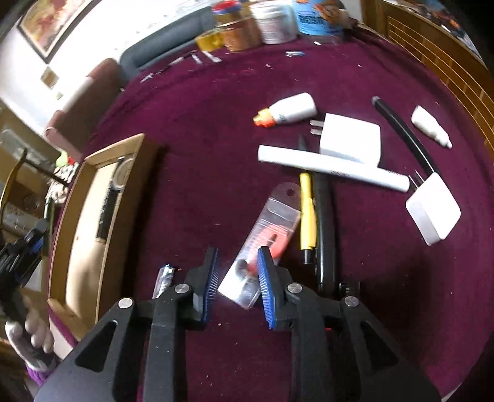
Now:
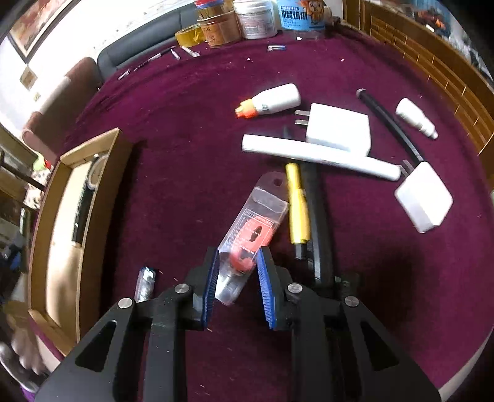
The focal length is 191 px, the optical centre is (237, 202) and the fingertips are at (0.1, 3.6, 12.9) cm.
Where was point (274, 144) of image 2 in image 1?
[287, 155]
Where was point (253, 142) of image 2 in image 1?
[268, 153]
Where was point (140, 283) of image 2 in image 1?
[160, 279]
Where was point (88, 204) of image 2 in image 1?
[114, 203]
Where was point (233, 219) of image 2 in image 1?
[251, 227]
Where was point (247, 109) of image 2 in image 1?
[265, 118]
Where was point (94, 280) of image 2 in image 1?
[117, 274]
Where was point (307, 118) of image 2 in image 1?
[321, 128]
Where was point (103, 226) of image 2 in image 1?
[128, 225]
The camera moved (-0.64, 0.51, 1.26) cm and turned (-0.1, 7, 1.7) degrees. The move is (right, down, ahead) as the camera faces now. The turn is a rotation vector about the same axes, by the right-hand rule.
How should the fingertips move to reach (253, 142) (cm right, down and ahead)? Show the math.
In image 1: (268, 153)
Lens distortion: small
Corrected for the turn = (268, 153) rotated by (0.1, -7, -1.7) degrees = (243, 153)
Parallax in y = 153 - 142 = 11 px
Pixels from centre = 153 - 202 = -49 px
Depth = (focal length * move down - pixels from centre * move ahead) / parallax = (191 * 0.51 - (-49) * 1.26) / 11 = (97.41 - (-61.74)) / 11 = 159.15 / 11 = 14.5 cm
Right of the camera: about 1.3 cm
Down from the camera: about -4.7 cm
Offset = (right, down, depth) - fingertips = (1.3, -4.7, 14.5) - (0.1, 3.6, 12.9) = (1.2, -8.3, 1.6) cm
Would closing now pinch that exact spot? no
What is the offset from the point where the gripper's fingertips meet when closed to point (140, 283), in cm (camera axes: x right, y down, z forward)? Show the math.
In image 1: (160, 279)
Lens distortion: too large to triangulate
Depth: about 14.4 cm
Right of the camera: about -8.6 cm
Down from the camera: about 7.2 cm
Offset = (right, down, depth) - fingertips = (-8.6, 7.2, 14.4) - (0.1, 3.6, 12.9) = (-8.7, 3.6, 1.5) cm
Would closing now pinch that exact spot? no
